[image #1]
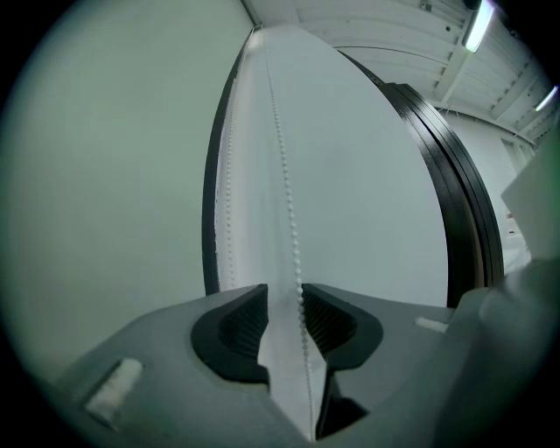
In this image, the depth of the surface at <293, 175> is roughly 14 cm.
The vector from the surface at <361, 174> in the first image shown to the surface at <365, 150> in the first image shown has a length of 3 cm.
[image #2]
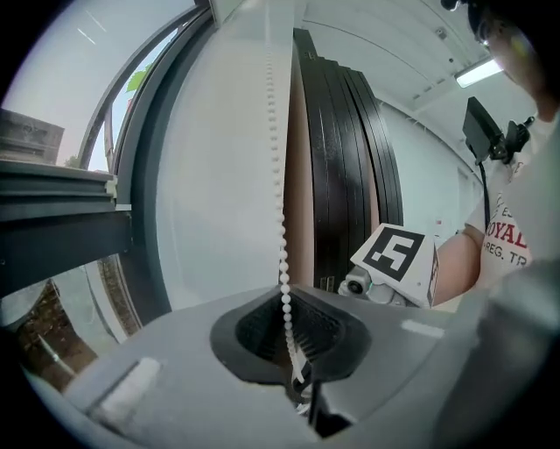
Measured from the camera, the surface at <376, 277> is 10 cm away.
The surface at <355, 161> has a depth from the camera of 39 cm.
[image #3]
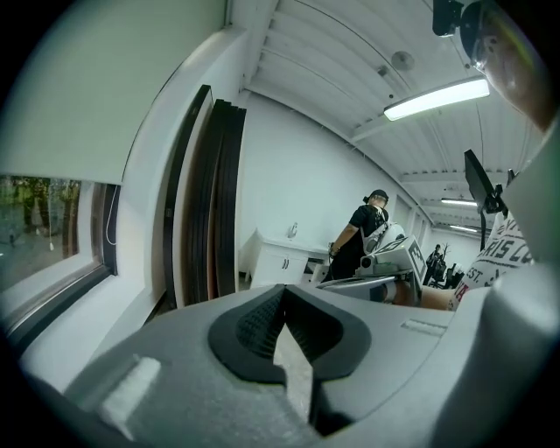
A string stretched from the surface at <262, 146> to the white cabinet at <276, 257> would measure 157 cm.
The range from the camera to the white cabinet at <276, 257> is 150 cm.
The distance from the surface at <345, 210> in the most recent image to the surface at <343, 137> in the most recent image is 135 cm.
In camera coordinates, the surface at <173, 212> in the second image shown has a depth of 21 cm.
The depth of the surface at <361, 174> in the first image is 13 cm.
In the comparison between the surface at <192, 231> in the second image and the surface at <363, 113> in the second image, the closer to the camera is the surface at <192, 231> in the second image.
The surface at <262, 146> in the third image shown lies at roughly 178 cm from the camera.
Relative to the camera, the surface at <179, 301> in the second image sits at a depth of 23 cm.
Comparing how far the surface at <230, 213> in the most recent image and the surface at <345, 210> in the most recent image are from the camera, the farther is the surface at <345, 210> in the most recent image.
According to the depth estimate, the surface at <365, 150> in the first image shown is 12 cm from the camera.
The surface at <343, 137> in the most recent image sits 203 cm from the camera.
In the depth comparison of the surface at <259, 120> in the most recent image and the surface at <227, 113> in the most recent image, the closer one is the surface at <227, 113> in the most recent image.
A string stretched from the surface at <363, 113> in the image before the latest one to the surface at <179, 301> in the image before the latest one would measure 82 cm.
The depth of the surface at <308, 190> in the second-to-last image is 29 cm.
